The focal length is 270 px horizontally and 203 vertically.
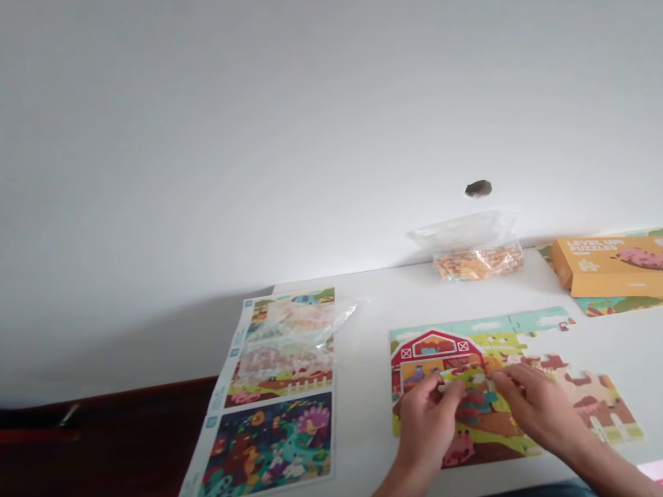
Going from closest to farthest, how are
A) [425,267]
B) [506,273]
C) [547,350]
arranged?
[547,350]
[506,273]
[425,267]

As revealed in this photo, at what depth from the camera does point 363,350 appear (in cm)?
44.8

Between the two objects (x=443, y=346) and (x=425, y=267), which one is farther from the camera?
(x=425, y=267)

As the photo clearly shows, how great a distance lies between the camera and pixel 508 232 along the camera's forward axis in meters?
0.427

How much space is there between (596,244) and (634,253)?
6.3 centimetres

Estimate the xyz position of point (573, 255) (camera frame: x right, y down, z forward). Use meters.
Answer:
(0.410, 0.014, 0.363)

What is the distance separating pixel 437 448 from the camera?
0.244 metres

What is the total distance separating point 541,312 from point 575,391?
5.98 inches

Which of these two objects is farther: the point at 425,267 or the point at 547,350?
the point at 425,267

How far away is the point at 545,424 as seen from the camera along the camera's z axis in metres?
0.204

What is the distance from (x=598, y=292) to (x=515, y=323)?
0.166 meters

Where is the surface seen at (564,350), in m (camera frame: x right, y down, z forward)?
(0.333, 0.206, 0.307)

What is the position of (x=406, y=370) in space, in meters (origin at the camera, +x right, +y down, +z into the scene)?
(0.105, 0.244, 0.391)

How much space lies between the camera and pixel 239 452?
0.407 m

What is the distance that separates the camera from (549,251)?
44.7 centimetres

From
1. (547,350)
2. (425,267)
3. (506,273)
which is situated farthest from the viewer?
(425,267)

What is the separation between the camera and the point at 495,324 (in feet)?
1.257

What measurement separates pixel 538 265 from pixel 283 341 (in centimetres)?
48.6

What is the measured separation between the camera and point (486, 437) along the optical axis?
28.2 centimetres

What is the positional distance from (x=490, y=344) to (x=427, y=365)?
10.6 centimetres

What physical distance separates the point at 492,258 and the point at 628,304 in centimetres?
25.5

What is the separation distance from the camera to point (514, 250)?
0.432 metres
